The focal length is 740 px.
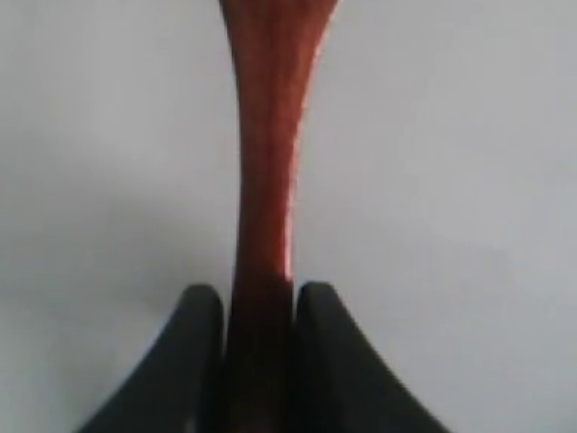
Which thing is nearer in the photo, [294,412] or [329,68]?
[294,412]

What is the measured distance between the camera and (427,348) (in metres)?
0.138

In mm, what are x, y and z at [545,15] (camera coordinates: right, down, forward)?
(44, -35, 129)

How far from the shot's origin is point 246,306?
0.102 metres

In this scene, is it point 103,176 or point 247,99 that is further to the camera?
point 103,176

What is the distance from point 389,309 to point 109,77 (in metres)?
0.064

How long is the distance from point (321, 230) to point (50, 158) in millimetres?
49

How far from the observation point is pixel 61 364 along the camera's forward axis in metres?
0.135

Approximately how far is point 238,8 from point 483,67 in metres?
0.054

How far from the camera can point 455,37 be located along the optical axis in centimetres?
12.8

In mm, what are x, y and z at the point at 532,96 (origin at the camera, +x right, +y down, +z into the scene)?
(43, -21, 131)

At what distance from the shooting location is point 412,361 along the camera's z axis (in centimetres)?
13.9

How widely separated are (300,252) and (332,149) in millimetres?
19

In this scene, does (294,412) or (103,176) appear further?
(103,176)

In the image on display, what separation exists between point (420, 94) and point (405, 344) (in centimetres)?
4.5

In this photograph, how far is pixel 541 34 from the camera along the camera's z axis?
0.424ft

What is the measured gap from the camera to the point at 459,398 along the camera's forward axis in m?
0.140

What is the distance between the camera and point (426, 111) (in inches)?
5.14

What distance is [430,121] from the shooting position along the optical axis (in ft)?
0.429

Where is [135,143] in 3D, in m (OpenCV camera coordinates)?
(-0.027, -0.013, 0.128)

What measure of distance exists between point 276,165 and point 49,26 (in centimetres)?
5.3
